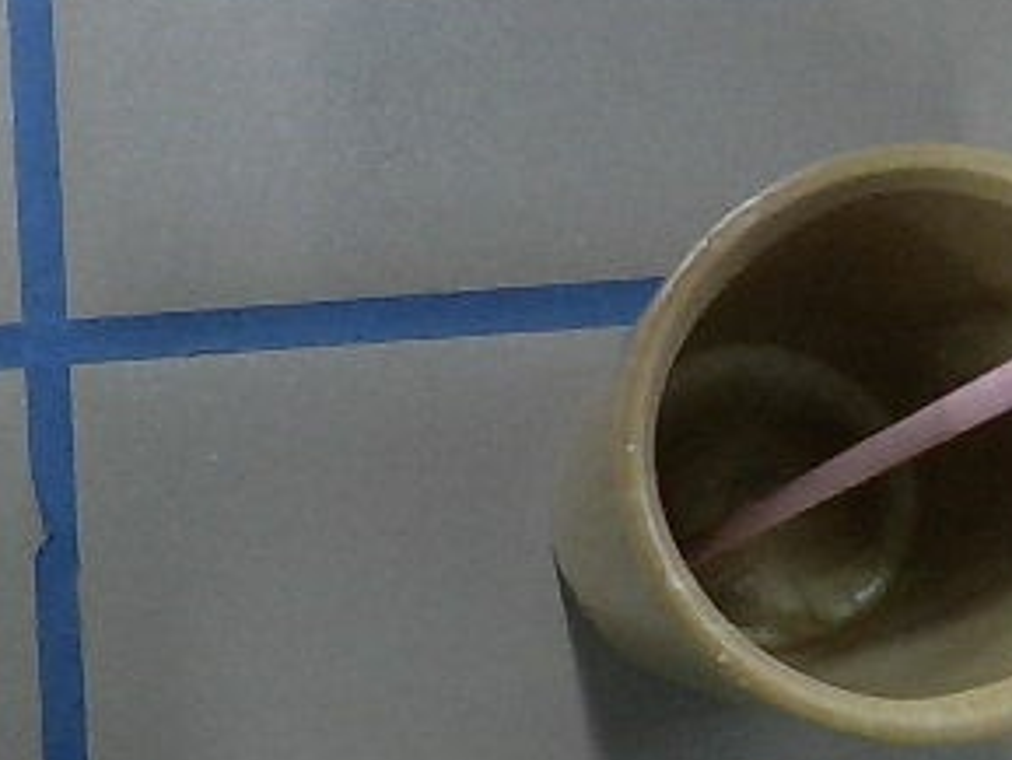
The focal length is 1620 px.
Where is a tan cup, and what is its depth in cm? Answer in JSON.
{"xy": [996, 579], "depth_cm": 28.1}
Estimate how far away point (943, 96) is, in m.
0.352
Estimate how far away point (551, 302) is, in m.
0.354
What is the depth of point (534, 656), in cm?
35.1
